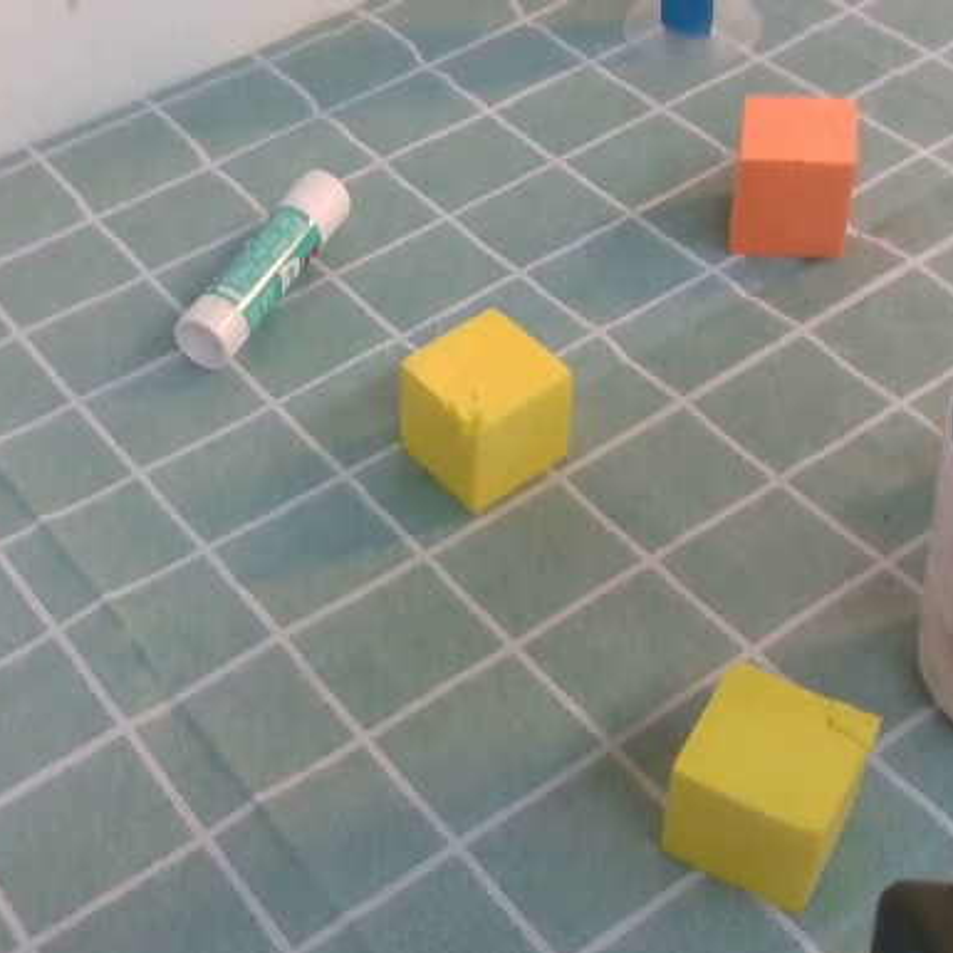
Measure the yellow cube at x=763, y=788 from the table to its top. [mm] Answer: 36 mm
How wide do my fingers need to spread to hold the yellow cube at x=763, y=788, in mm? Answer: 37 mm
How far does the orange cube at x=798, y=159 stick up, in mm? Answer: 36 mm
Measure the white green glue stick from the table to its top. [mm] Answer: 18 mm
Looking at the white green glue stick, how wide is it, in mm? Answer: 19 mm
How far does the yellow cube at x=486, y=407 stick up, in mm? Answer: 39 mm
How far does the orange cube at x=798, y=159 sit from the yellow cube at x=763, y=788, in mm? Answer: 232 mm
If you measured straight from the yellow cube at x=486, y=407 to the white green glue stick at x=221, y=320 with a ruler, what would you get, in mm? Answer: 109 mm
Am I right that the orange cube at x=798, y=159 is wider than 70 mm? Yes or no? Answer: no
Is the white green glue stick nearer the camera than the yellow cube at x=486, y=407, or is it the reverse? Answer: the yellow cube
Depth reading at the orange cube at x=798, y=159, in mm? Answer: 469 mm
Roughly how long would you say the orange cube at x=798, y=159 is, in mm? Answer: 50 mm
